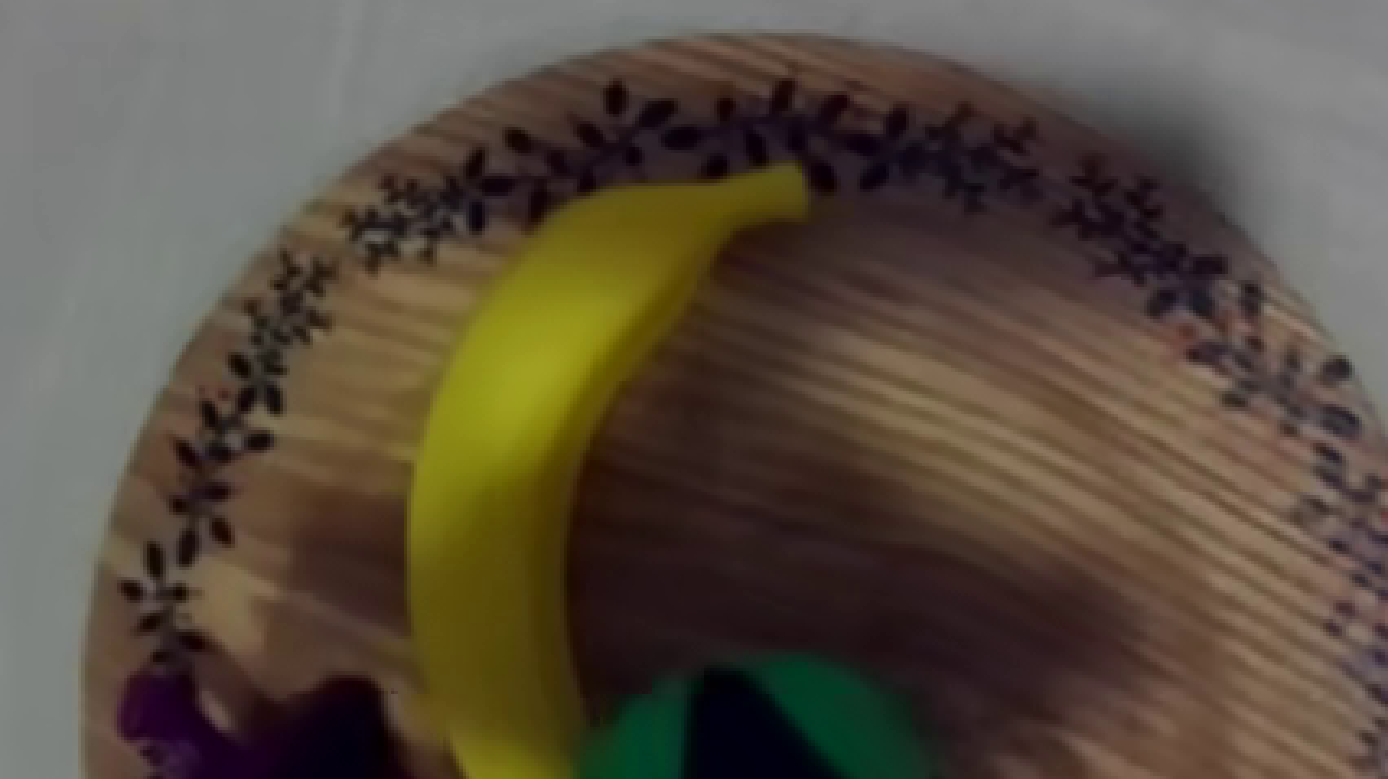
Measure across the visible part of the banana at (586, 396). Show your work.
Real span ≈ 11.9 cm
Endpoints: (456, 760), (662, 186)
Apparent span = √((662 - 456)² + (760 - 186)²) = 610 px
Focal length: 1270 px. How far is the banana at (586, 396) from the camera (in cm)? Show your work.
Depth = focal length · real span / apparent span = 1270 · 11.9 / 610 = 24.8 cm
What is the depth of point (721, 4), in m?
0.263
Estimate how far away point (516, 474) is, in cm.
23.9
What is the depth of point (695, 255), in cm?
23.8
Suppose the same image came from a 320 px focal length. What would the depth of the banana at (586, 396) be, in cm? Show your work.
Depth = focal length · real span / apparent span = 320 · 11.9 / 610 = 6.2 cm
